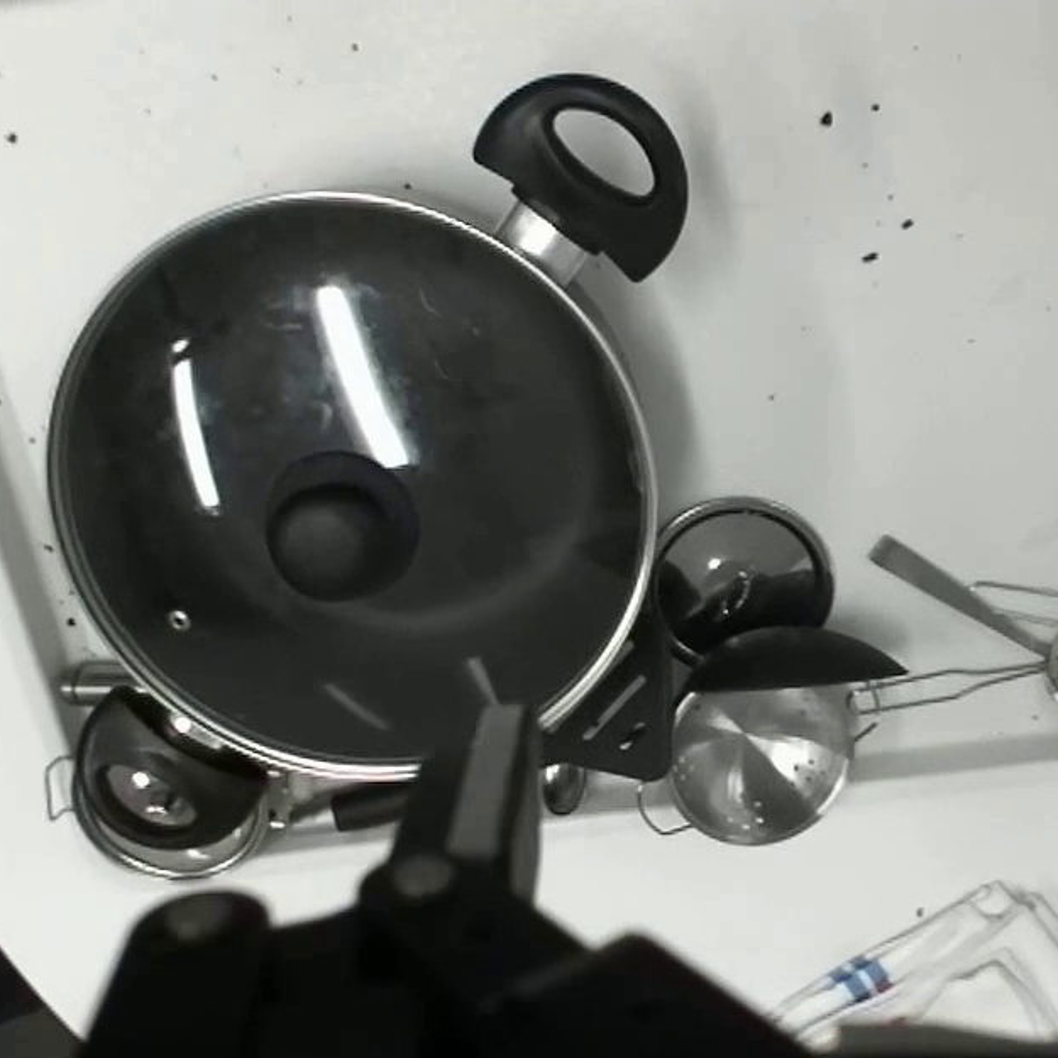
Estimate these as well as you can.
Q1. Judging by the image, which way, down or up, should the metal bowl at pixel 755,765 go to reach the shiny little lid?
A1. Up

Q2. Without touching the camera, which way should the metal bowl at pixel 755,765 be moved sideways so that it's centred horizontally in the frame?
A2. Left

Q3. In this gripper camera view, is the metal bowl at pixel 755,765 narrow enough to fit between fingers that open to 0.05 metres? Return a boolean.
A3. False

